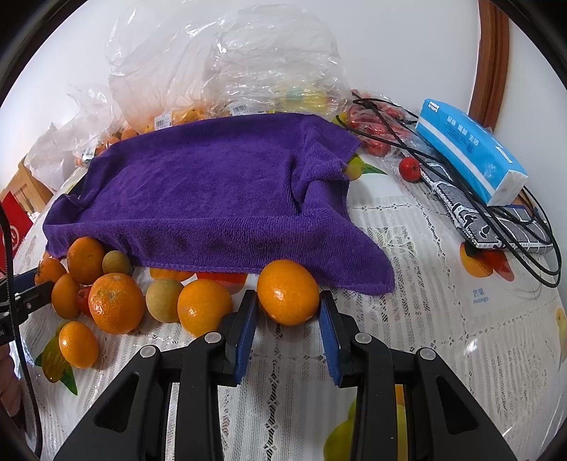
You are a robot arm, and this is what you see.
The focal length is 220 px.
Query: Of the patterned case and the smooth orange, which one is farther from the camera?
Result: the patterned case
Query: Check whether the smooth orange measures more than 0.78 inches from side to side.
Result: yes
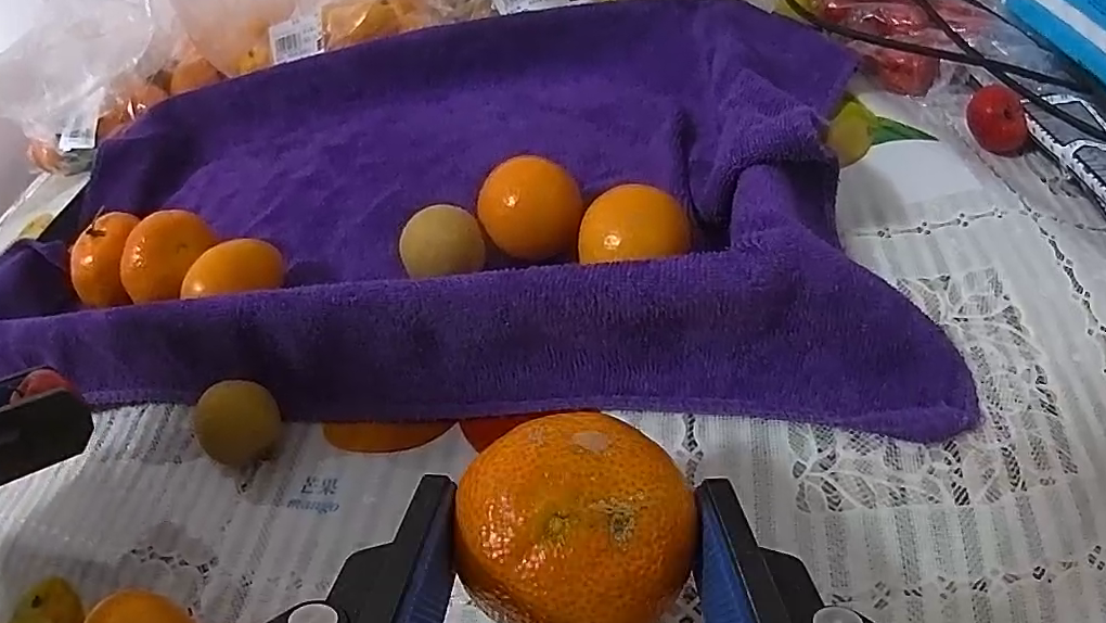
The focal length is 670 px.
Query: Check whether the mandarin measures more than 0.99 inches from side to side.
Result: yes
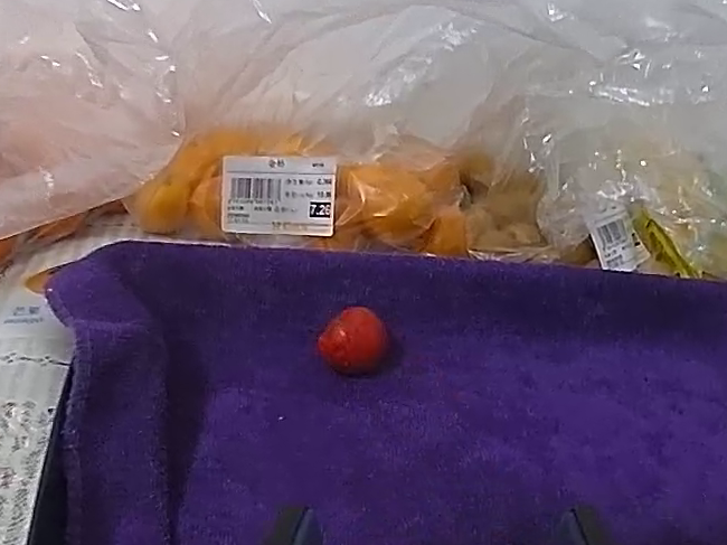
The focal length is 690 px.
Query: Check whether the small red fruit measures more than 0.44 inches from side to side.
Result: yes
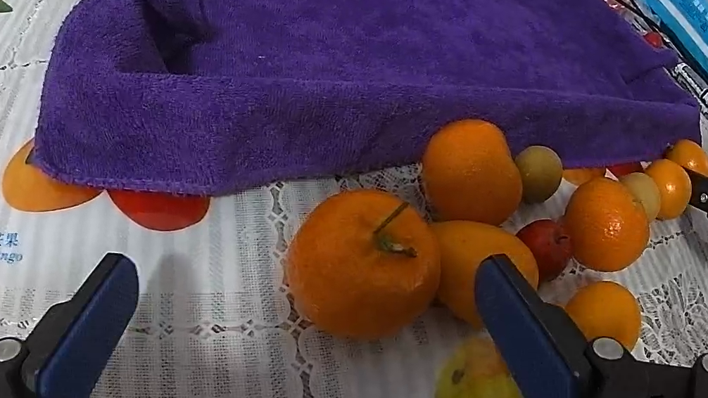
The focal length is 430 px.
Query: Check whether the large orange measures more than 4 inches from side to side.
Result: no
